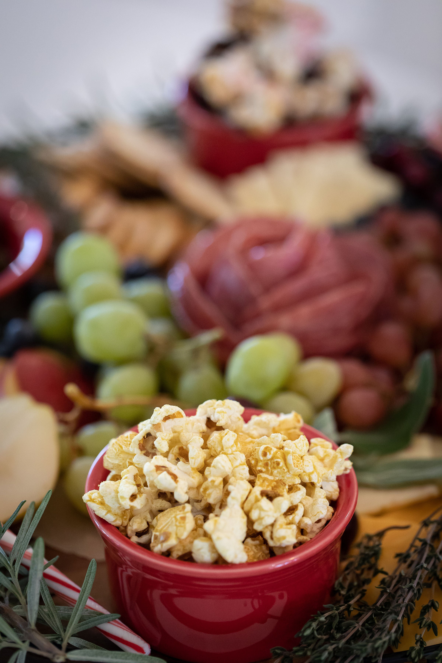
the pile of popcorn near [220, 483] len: 0.075 metres.
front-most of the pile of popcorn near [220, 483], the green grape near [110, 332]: The pile of popcorn.
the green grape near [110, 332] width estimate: 0.027 metres.
